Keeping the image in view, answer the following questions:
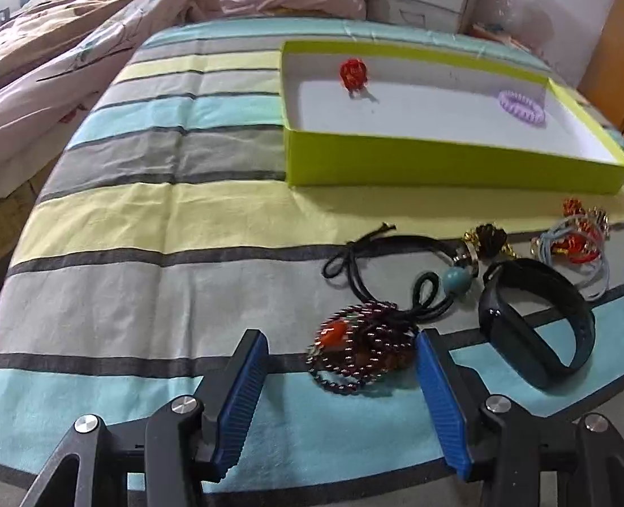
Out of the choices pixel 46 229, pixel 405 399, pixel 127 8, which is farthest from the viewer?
pixel 127 8

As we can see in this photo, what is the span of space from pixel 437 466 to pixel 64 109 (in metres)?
0.667

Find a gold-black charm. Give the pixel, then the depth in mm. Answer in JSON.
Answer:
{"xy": [486, 240], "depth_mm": 158}

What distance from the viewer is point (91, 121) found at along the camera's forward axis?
0.711 feet

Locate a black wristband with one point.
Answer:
(534,319)

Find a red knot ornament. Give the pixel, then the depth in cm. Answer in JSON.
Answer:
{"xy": [352, 73], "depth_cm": 24.0}

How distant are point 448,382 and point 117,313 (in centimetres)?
12.7

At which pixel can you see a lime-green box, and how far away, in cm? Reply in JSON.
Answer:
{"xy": [438, 171], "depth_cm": 18.0}

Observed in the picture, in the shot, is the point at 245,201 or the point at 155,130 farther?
the point at 155,130

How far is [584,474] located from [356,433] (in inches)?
3.09

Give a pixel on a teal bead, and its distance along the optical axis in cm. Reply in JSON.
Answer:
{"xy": [457, 282], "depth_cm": 14.2}

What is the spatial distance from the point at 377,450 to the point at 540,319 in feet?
0.334

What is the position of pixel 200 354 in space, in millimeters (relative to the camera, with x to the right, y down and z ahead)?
(-43, 39, 125)

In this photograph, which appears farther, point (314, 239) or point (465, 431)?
point (314, 239)

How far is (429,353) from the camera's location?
0.101 metres

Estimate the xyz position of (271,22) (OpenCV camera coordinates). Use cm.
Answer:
(-5.6, -28.2, 35.7)

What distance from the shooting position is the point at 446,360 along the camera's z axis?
3.73 inches

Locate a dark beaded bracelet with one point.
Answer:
[362, 355]

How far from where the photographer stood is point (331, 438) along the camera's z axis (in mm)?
109

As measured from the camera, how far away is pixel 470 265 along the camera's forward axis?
14.6cm

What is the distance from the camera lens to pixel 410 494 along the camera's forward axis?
96 millimetres

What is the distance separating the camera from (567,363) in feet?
0.411

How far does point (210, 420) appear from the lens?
0.074 meters
